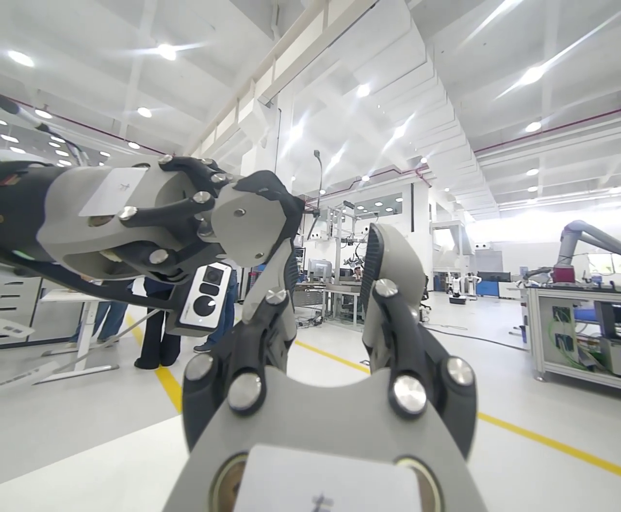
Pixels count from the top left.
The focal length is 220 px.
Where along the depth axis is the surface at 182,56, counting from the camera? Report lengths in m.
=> 3.280
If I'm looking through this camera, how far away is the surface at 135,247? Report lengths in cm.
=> 10.7
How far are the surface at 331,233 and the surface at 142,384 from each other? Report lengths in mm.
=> 3498
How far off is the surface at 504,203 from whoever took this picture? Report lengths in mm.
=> 6126
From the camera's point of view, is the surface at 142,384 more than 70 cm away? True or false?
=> True
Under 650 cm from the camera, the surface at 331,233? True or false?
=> True
